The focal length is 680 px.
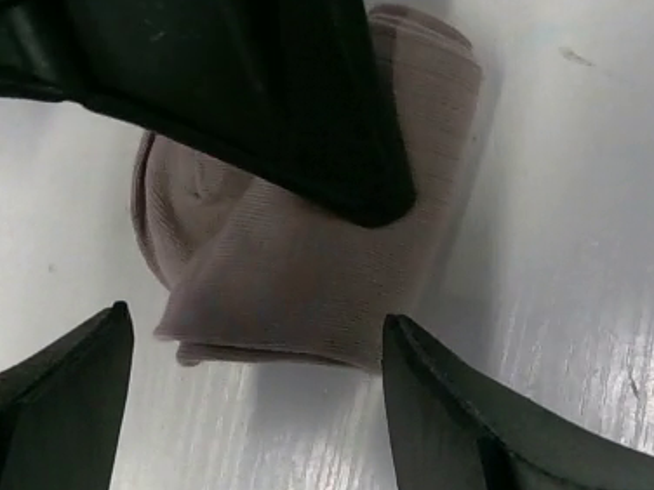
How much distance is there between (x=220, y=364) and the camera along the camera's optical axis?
203mm

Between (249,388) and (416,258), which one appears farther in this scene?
(249,388)

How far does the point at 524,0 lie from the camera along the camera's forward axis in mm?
187

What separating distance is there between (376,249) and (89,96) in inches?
2.93

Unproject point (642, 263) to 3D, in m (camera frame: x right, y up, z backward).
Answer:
(0.080, -0.005, -0.178)

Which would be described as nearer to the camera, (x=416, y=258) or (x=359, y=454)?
(x=416, y=258)

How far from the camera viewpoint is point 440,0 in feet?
0.630

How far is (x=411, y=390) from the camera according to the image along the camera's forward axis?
121 mm

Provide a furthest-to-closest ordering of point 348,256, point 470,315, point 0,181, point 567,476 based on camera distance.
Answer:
1. point 0,181
2. point 470,315
3. point 348,256
4. point 567,476

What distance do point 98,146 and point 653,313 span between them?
168mm

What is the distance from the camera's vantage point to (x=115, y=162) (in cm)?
21.3

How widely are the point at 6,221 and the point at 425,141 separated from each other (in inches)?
5.68

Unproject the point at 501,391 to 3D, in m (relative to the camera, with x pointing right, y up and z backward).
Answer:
(0.025, -0.022, -0.101)

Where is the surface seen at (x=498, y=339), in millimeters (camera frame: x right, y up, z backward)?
(46, -25, -185)

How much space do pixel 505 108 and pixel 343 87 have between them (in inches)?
2.41

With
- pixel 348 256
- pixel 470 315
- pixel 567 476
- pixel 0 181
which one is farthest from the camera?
pixel 0 181

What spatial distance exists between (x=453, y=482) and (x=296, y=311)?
7.8cm

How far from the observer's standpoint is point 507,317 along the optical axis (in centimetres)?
18.5

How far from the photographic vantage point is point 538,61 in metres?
0.186

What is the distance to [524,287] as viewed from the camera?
0.184 meters

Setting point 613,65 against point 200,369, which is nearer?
point 613,65

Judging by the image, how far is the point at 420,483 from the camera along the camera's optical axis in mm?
112

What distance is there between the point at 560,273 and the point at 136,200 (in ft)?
0.405
